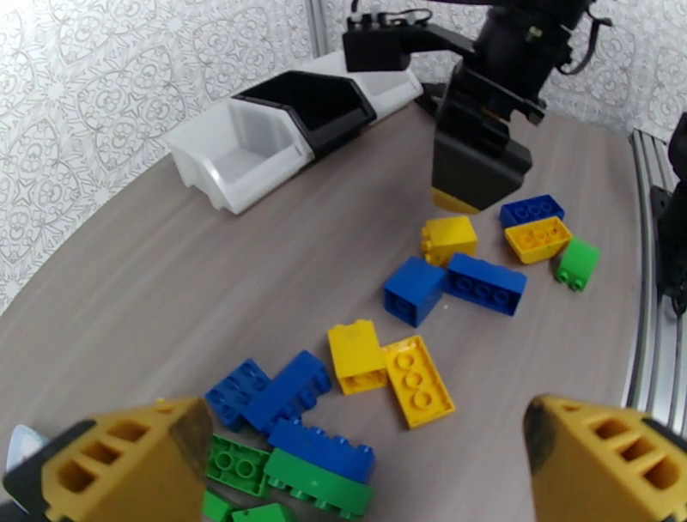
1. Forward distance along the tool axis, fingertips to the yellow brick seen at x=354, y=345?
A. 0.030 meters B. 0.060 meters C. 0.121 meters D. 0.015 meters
C
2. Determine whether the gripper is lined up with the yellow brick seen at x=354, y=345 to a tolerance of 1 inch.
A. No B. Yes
A
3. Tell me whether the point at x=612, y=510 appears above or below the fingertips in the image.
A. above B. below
B
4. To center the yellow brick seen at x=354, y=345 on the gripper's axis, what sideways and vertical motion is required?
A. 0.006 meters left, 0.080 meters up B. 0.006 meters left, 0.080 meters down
B
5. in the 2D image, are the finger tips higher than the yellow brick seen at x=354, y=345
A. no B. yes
A
